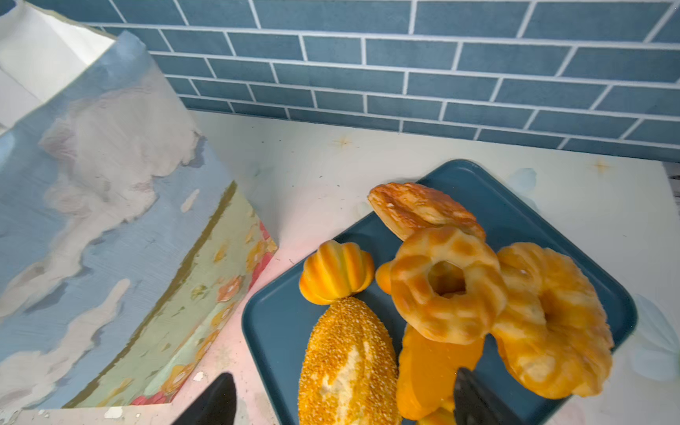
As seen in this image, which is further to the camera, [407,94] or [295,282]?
[407,94]

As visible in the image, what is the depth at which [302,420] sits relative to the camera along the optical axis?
23.5 centimetres

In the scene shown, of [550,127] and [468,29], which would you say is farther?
[550,127]

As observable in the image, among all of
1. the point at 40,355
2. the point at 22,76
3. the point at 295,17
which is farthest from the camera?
the point at 295,17

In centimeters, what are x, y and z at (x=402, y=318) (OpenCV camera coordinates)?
(7.3, 11.7, 30.3)

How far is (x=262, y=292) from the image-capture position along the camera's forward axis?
33.5 centimetres

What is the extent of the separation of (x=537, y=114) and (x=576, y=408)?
0.350 metres

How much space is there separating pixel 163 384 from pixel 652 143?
2.264ft

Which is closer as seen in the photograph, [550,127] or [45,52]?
[45,52]

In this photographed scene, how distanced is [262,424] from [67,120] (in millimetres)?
295

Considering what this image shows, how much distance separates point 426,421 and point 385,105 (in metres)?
0.406

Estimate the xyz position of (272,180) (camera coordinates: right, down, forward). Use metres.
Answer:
(-0.110, -0.047, 0.439)

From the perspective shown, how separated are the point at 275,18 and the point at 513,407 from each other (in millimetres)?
521

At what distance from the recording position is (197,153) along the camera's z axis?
0.656 feet

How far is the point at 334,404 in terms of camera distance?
0.220 meters

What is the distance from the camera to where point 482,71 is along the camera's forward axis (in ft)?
1.215

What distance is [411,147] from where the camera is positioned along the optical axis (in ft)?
1.438

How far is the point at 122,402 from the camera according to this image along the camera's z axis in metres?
0.232

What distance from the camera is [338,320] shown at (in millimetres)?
270

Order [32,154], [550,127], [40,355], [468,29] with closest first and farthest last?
[32,154] → [40,355] → [468,29] → [550,127]

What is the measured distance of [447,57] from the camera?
1.205ft

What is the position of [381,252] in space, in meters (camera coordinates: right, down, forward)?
(0.055, 0.051, 0.349)

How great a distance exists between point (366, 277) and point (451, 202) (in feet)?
0.427
